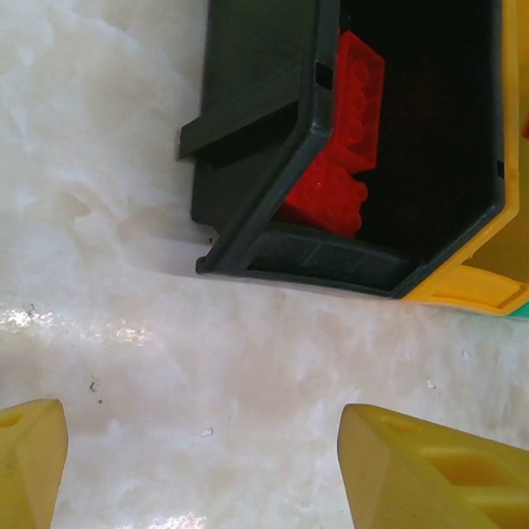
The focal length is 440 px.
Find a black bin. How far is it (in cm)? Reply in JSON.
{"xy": [263, 127], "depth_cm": 14.7}
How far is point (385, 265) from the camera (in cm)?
20.0
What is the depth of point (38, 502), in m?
0.080
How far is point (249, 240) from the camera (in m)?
0.153
